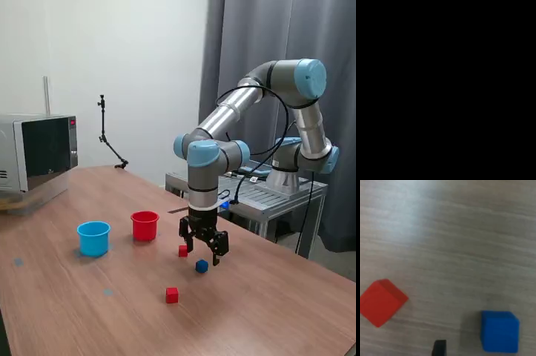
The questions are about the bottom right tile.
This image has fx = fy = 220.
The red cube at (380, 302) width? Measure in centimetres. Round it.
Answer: The real width of the red cube at (380, 302) is roughly 3 cm.
